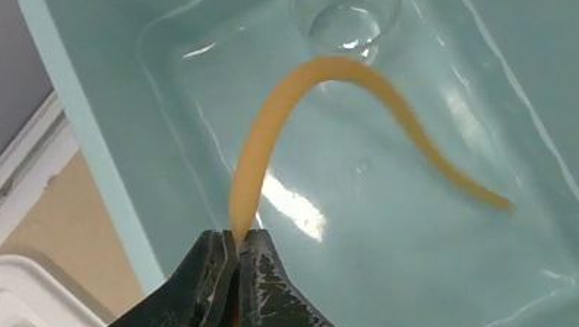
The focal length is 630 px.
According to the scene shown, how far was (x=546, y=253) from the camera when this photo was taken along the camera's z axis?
1.192 feet

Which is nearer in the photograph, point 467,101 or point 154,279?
point 154,279

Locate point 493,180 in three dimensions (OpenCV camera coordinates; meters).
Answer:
(0.119, 0.010, 0.372)

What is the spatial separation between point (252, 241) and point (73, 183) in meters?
0.30

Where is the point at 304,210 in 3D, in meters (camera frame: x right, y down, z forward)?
(0.009, 0.028, 0.382)

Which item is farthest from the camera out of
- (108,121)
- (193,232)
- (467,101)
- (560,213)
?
(467,101)

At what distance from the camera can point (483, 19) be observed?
1.110 ft

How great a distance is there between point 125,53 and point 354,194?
0.513ft

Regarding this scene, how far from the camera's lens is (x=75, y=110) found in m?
0.26

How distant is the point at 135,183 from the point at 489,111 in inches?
8.51

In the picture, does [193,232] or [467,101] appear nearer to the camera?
[193,232]

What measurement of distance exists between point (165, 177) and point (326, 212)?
11.1 cm

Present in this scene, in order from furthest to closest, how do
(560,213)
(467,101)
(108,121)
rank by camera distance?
1. (467,101)
2. (560,213)
3. (108,121)

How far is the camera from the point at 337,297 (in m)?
0.37

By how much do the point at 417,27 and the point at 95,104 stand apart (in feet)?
0.69

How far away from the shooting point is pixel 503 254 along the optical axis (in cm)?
36.7

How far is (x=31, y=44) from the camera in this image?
40.2cm

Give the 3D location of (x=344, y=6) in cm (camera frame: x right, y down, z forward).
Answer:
(3.4, -9.9, 39.1)

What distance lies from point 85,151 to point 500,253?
9.50 inches

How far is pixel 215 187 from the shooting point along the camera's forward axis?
1.254 feet

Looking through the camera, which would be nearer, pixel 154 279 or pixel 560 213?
pixel 154 279

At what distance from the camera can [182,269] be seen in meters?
0.11

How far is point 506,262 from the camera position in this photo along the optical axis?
0.37 meters
